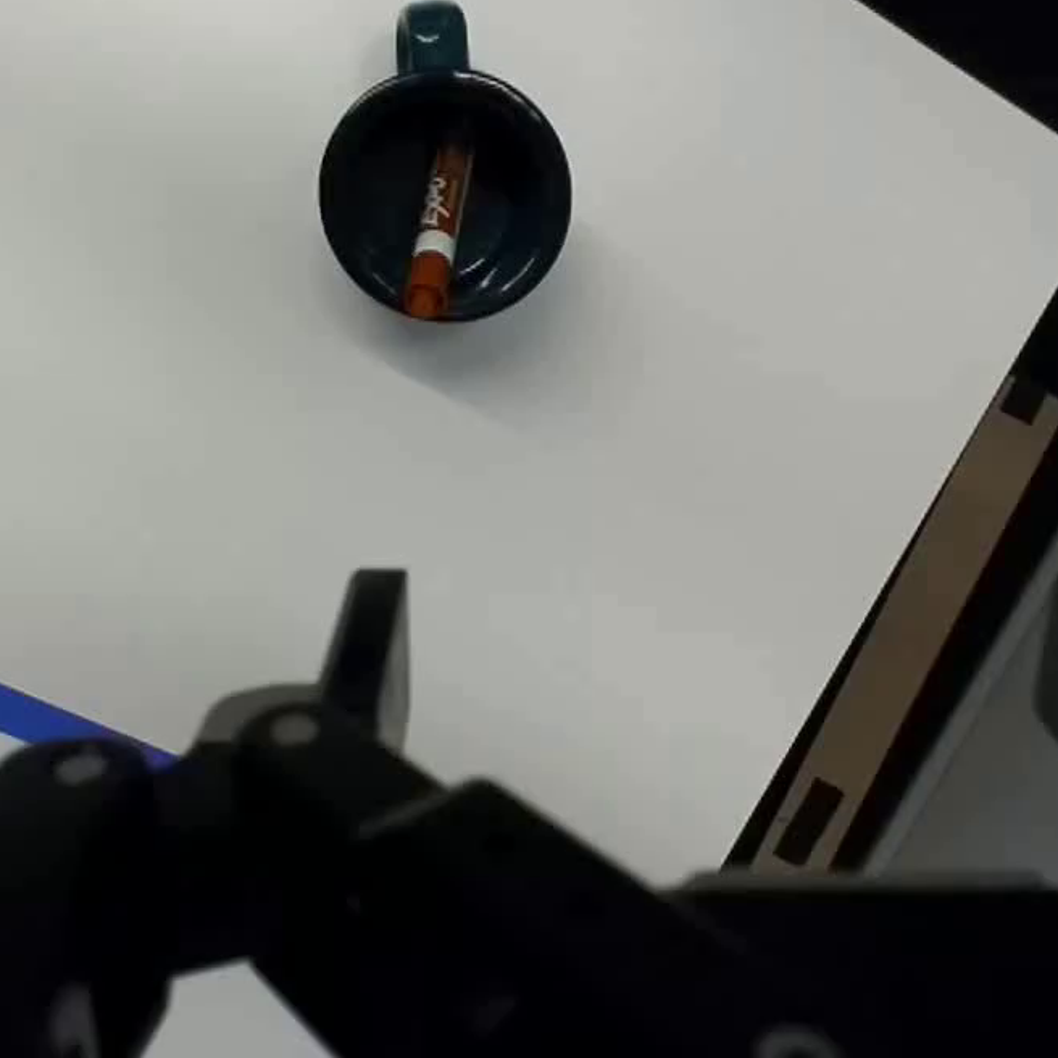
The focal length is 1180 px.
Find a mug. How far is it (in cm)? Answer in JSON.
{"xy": [442, 100], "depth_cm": 48.7}
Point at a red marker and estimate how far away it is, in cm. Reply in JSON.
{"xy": [428, 286], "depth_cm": 47.4}
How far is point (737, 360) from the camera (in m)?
0.618
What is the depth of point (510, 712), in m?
0.636
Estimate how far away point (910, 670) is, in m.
1.580
